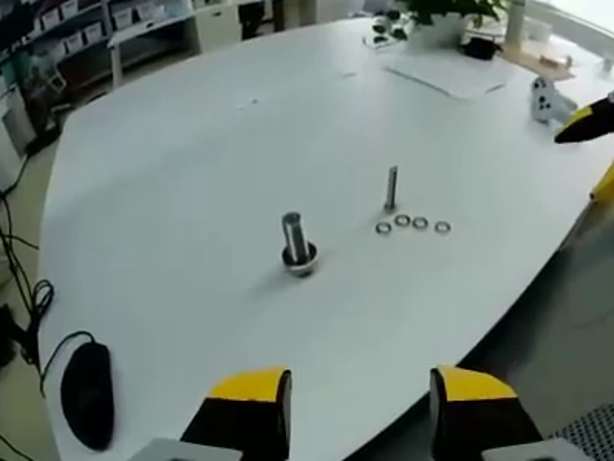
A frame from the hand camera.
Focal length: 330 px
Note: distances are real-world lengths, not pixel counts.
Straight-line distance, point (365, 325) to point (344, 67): 67.3cm.
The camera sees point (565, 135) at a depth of 21.1cm.
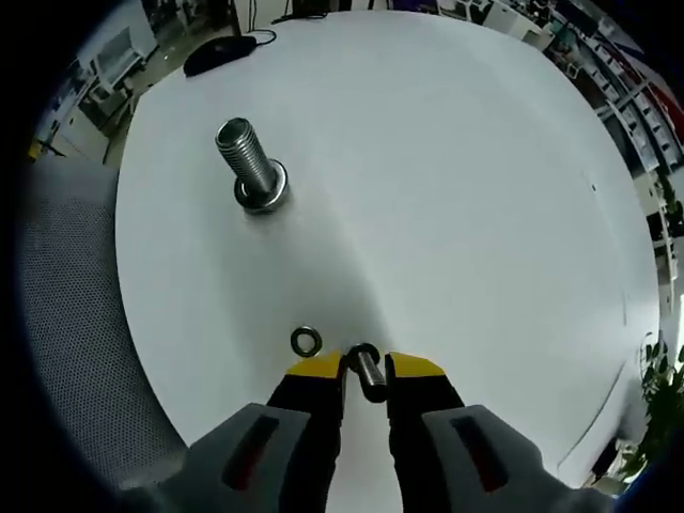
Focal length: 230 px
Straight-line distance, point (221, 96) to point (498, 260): 30.2cm.
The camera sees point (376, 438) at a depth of 11.6cm.
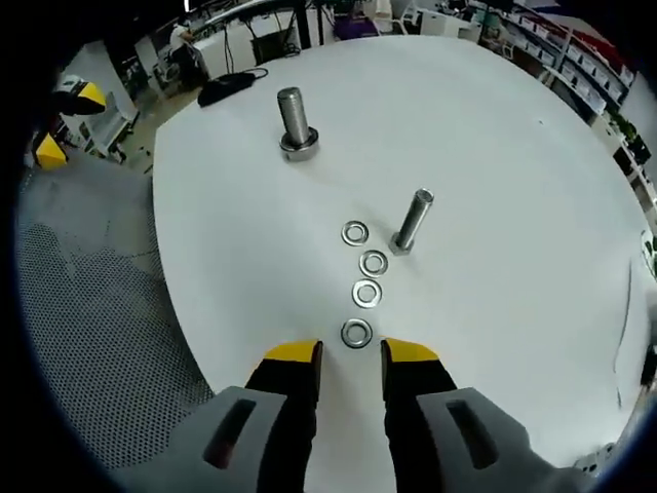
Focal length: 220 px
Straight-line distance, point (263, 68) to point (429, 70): 32.1cm.
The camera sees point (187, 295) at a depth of 14.1cm.
